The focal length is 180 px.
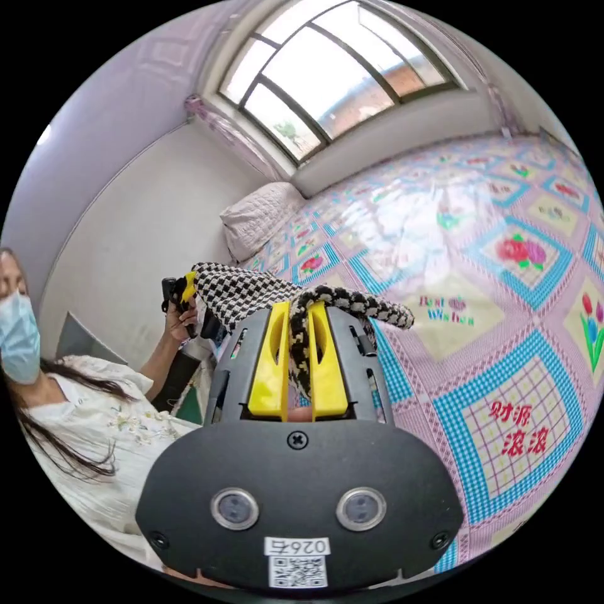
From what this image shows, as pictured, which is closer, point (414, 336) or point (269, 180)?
point (414, 336)

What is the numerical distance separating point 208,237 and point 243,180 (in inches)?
39.32

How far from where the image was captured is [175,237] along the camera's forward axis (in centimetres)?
180.1

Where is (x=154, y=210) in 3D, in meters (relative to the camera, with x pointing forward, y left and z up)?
(1.554, 1.851, 1.194)

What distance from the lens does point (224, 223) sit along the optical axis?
6.116 ft

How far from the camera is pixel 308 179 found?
182.8cm

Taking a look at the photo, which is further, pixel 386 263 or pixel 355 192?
pixel 355 192

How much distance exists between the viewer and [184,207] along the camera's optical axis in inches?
70.11

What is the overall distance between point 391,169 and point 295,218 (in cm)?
112.0

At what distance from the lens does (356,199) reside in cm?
112.1

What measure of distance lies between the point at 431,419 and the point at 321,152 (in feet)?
7.499

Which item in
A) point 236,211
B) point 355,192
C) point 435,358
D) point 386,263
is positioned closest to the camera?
point 435,358

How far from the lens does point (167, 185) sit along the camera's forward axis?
1562mm

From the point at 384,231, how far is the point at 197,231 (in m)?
2.226

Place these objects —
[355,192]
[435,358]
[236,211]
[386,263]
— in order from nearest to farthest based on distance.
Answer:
[435,358], [386,263], [355,192], [236,211]

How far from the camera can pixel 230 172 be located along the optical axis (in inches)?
78.29

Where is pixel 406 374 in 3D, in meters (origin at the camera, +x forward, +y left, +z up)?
(0.341, -0.232, -0.151)

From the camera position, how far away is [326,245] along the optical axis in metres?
0.979

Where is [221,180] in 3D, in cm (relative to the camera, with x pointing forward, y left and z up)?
(195.4, 113.6, 175.3)

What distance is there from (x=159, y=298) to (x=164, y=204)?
1.211 m

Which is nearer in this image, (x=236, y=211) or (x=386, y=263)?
(x=386, y=263)

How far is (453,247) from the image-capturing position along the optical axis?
1.384ft

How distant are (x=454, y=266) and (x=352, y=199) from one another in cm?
104.2
